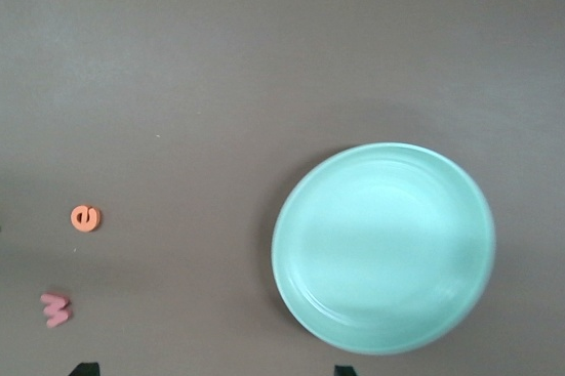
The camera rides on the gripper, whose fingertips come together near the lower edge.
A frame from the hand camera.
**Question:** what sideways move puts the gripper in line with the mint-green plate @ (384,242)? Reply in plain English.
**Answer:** Seen from the wrist camera, the mint-green plate is offset from the fingertips by 144 mm to the right.

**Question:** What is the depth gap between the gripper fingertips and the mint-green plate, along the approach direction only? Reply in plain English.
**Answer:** Measured along the approach axis, the fingertips are short of the mint-green plate by 218 mm.

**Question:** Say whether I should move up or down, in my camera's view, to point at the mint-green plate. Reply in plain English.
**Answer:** To aim directly at the mint-green plate, the end effector must shift, in its own camera frame, up.

